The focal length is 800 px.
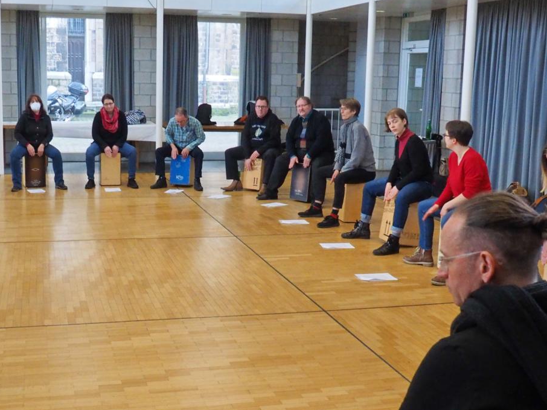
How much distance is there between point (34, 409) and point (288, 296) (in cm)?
223

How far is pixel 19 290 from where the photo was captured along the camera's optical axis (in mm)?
5240

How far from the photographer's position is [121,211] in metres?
8.33

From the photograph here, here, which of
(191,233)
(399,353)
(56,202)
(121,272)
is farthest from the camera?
(56,202)

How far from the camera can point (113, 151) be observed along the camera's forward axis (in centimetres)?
996

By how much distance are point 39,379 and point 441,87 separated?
324 inches

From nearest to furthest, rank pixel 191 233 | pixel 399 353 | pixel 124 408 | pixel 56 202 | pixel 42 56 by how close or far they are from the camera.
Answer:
pixel 124 408, pixel 399 353, pixel 191 233, pixel 56 202, pixel 42 56

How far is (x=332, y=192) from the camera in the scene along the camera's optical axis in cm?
1010

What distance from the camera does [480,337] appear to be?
5.00ft

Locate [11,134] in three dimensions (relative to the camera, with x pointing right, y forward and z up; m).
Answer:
(-4.16, 12.49, 1.12)

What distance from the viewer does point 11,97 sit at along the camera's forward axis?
1260 cm

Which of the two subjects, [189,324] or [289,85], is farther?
[289,85]

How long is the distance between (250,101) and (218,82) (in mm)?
1144

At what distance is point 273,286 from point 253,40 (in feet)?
28.4

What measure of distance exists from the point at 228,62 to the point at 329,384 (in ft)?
34.8

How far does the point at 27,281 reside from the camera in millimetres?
5474

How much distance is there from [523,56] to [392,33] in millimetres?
3499

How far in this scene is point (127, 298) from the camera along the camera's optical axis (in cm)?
516

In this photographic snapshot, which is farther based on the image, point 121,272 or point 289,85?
point 289,85

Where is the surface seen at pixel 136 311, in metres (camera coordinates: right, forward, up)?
(-0.84, 4.88, -0.66)

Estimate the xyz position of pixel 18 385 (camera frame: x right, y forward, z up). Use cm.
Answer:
(-119, 366, -85)

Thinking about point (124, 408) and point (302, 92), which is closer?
point (124, 408)

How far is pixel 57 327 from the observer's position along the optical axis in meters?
4.52
